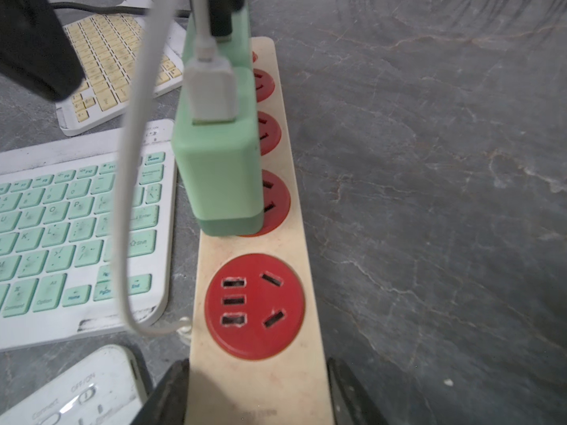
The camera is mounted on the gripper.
If the picture were mirrored top-to-bottom, would the power strip at pixel (259,405) then sit nearer the bottom edge than the green charger at pixel (216,150)?
Answer: No.
In a per-half count of items, which half's total, right or left, does the yellow keyboard at pixel (105,37) add to?
Answer: Left.
